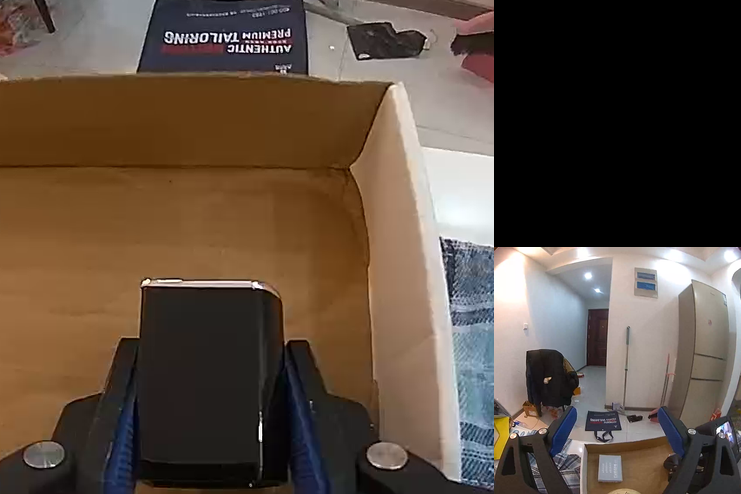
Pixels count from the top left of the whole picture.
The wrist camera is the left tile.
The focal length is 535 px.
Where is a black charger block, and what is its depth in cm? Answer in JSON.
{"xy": [209, 385], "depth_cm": 9.7}
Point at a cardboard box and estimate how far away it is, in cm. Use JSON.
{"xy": [71, 125], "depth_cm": 15.0}
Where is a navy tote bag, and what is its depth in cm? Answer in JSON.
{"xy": [226, 35], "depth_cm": 136.1}
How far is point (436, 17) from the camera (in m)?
1.338
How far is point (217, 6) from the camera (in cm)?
143.6
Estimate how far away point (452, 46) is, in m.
1.183
